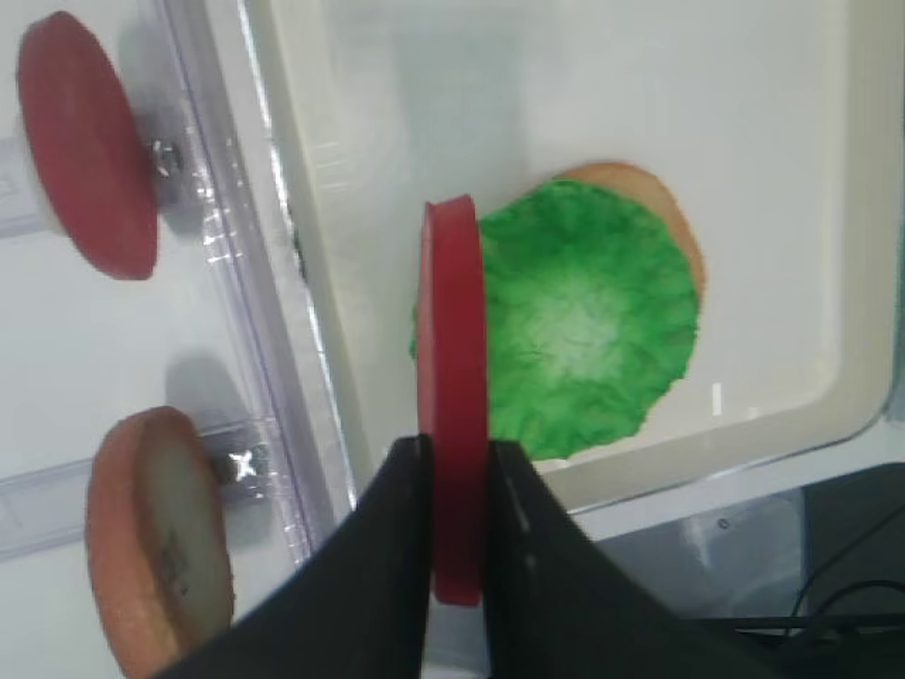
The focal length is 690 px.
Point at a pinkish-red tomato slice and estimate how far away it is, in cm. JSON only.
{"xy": [456, 426], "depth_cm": 10.5}
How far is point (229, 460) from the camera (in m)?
0.295
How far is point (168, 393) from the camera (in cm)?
28.7
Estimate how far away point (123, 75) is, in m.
0.252
